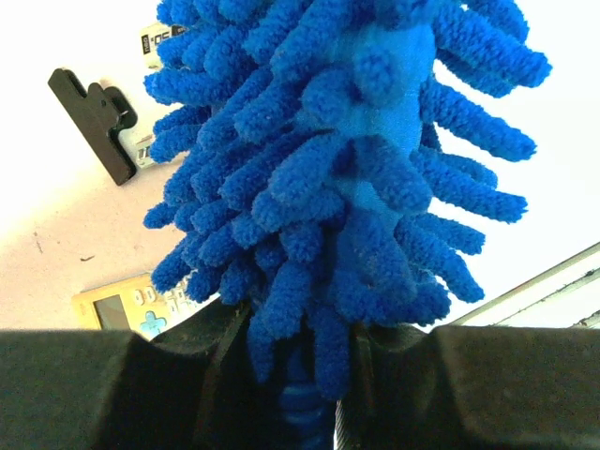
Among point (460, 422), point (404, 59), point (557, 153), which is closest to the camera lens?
point (460, 422)

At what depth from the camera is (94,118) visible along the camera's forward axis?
0.912 feet

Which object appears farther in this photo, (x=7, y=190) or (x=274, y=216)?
(x=7, y=190)

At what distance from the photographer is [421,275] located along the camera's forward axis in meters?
0.087

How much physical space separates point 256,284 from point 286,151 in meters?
0.034

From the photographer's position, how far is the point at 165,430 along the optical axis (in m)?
0.043

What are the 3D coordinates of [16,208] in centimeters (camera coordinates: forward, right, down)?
(29.8, -23.2, -1.3)

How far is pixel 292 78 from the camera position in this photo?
0.244 feet

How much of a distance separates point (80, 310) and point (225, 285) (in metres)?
0.250

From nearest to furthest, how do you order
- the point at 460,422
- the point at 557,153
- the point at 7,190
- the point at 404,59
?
the point at 460,422, the point at 404,59, the point at 557,153, the point at 7,190

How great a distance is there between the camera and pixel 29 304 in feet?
0.986

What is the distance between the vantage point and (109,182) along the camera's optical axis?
0.292 metres

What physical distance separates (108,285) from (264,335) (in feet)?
0.809

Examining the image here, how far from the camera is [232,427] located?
0.070m

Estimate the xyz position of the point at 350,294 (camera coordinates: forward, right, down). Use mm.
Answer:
(82, 11, 16)

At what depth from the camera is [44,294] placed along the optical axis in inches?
11.79

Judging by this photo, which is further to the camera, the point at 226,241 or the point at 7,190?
the point at 7,190

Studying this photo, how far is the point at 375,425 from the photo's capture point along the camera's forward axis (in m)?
0.058

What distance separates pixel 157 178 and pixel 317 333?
0.243 meters

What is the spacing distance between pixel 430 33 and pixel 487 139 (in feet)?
0.084

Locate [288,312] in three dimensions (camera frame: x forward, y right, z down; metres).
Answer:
(0.081, -0.003, 0.019)

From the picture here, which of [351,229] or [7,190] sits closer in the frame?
[351,229]
